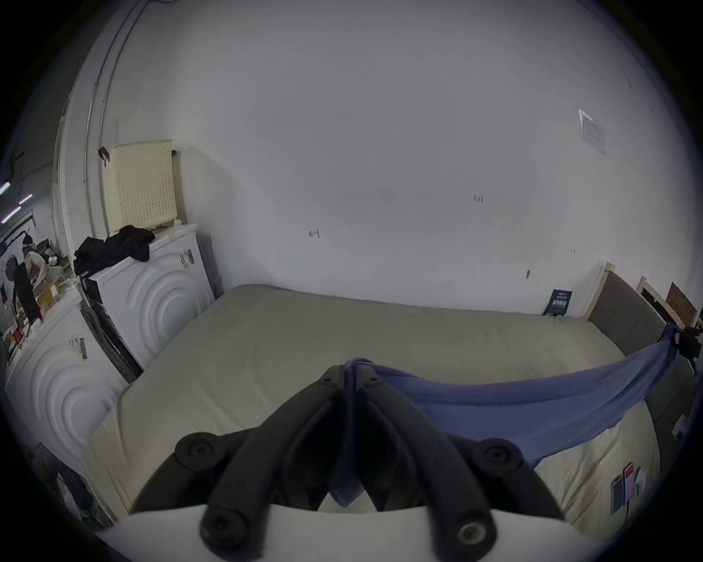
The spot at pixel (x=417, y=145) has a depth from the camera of 0.61 meters.
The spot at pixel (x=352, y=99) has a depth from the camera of 0.57 meters.
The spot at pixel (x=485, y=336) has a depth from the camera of 0.65 meters.
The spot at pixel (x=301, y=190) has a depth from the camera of 0.77 meters.
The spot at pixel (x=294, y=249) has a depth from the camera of 0.89 meters.
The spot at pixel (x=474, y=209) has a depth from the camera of 0.67 meters.
